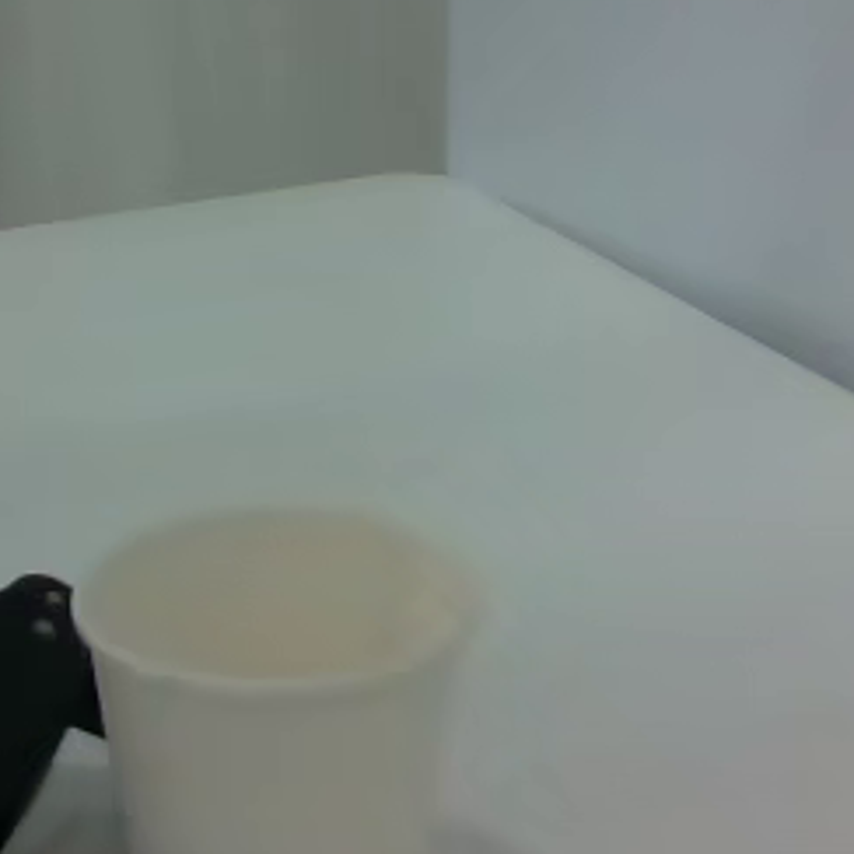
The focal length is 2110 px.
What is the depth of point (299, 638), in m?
0.41
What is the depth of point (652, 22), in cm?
73.2
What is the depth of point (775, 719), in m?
0.49
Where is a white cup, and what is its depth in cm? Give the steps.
Location: (271, 645)
Opposite edges: (122, 808), (440, 736)
Apparent span = √((440 − 122)² + (808 − 736)²) = 326 px
True span ≈ 5.9 cm
Depth = focal length × true span / apparent span = 2110 × 5.9 / 326 = 38.2 cm
